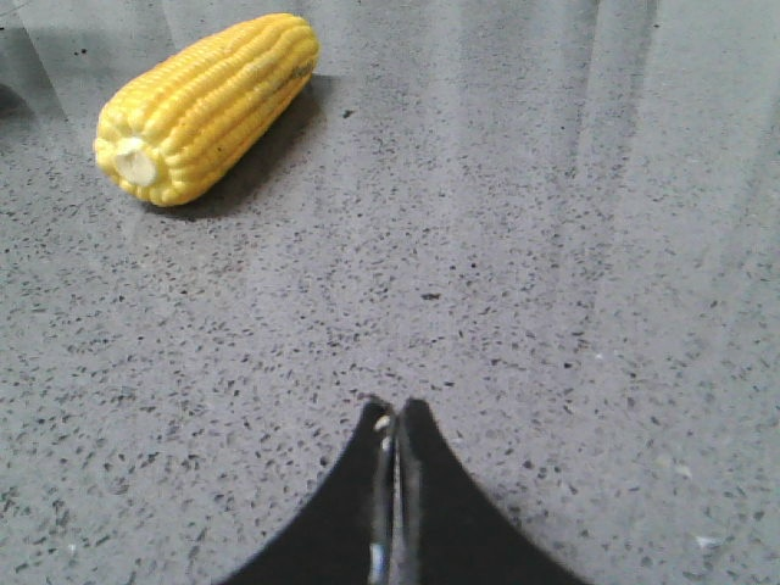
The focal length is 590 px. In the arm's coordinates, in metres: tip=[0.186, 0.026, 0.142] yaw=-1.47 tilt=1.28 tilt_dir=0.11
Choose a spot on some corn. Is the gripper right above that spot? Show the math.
Corn: at (183, 122)
Spot straight below the gripper: (407, 537)
Gap right in the image: about -0.078 m
Gap up in the image: about 0.147 m
Image right, in the arm's axes = (cos(yaw), sin(yaw)) = (cos(-1.47), sin(-1.47)) = (0.101, -0.995)
Image up, in the arm's axes = (-sin(yaw), cos(yaw)) = (0.995, 0.101)
Move = gap right * image right + gap up * image up = -0.078 * (0.101, -0.995) + 0.147 * (0.995, 0.101) = (0.138, 0.092) m
Target = tip + move = (0.186, 0.026) + (0.138, 0.092) = (0.324, 0.118) m
Length of the move = sqrt(0.138^2 + 0.092^2) = 0.166 m
Lined up (within 0.02 m)? 0.166 >= 0.02, so no
